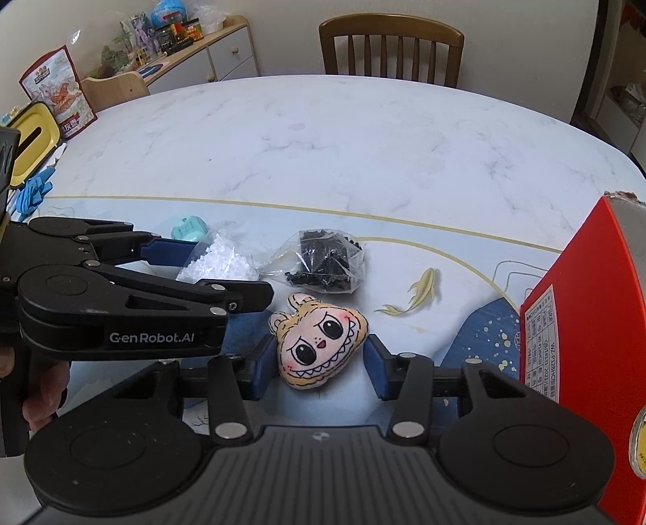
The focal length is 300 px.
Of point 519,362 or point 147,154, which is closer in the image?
point 519,362

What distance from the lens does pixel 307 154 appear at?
289 mm

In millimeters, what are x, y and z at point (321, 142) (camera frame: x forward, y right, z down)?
(299, 1, -134)

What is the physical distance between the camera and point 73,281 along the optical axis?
0.293 feet

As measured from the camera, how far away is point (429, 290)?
0.633 feet

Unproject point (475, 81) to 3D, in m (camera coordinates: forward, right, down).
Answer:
(0.835, 0.564, -0.684)

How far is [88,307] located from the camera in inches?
3.04

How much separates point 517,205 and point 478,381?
22.4cm

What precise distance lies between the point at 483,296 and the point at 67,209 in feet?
1.63

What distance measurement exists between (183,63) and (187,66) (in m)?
0.02

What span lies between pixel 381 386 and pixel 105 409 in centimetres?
8.8

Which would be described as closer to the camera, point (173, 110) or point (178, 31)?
point (173, 110)

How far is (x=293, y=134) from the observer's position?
31.4 centimetres

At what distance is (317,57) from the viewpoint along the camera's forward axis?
918 mm

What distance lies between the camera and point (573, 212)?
0.22 meters

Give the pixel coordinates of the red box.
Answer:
[582,315]

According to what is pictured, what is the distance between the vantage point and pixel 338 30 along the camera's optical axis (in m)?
0.71

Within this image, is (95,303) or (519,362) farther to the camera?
(519,362)
